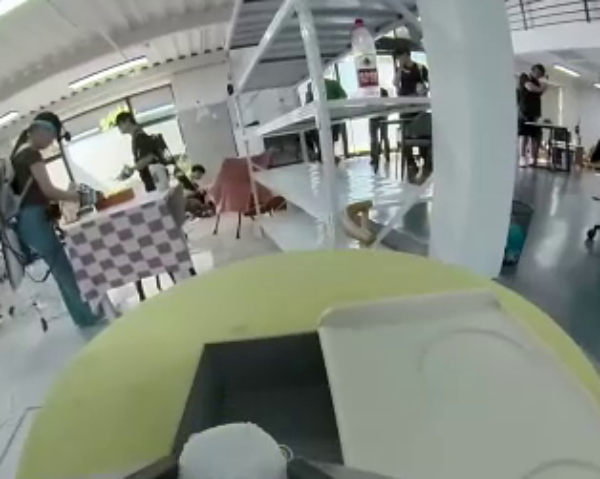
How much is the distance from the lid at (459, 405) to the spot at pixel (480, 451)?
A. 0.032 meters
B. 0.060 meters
A.
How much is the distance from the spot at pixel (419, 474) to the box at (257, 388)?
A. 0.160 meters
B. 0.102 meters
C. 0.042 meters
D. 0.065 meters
A.
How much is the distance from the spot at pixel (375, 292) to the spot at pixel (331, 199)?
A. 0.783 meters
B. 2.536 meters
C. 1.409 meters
A.
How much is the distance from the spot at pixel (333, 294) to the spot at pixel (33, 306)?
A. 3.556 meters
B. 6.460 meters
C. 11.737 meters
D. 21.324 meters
A.
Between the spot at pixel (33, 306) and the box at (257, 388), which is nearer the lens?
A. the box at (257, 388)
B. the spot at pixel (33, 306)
A.
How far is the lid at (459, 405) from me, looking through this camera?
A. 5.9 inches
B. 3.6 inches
A.
